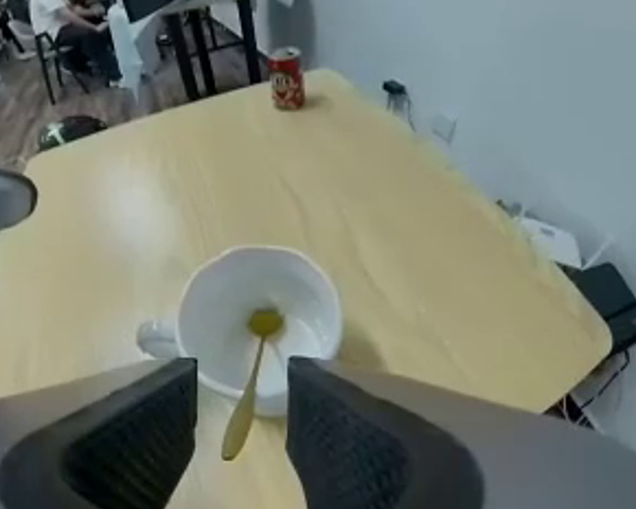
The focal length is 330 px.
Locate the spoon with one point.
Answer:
(255, 356)

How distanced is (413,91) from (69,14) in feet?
8.05

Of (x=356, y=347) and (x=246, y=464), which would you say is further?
(x=356, y=347)

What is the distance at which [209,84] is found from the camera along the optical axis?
1.85m

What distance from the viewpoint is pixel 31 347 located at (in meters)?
0.25

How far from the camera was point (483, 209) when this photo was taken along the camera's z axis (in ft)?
1.17

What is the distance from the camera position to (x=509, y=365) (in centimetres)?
26.0

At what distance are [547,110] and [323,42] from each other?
1.13 metres

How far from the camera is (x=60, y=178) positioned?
40.1 centimetres

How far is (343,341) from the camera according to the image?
274 mm

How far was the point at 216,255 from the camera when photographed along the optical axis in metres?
0.32

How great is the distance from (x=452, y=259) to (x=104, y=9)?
10.147 feet

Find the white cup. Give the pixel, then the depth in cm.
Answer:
(308, 299), 22.9 cm

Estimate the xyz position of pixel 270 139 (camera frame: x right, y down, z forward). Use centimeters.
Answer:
(-6.3, -16.0, 44.0)

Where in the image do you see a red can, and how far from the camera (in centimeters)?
(288, 80), 44.2 centimeters

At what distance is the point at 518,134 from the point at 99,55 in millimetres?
2746

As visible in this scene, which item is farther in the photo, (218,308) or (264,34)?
(264,34)

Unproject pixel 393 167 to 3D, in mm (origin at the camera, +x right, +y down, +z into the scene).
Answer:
(94, -103, 398)

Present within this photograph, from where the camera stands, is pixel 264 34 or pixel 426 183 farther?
pixel 264 34

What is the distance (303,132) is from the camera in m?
0.45
